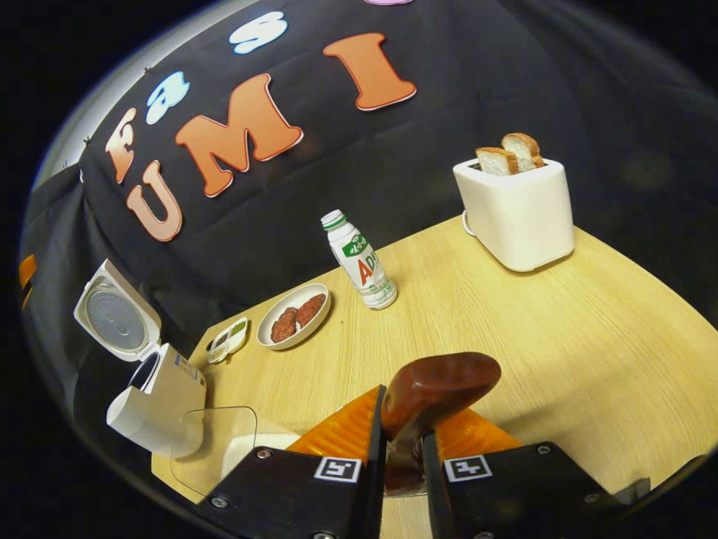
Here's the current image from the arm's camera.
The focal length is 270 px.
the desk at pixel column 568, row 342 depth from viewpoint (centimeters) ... 19.8
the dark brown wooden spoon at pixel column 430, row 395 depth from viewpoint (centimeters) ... 6.9
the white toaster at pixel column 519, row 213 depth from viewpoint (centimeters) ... 26.2
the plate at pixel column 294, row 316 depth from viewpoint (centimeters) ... 57.5
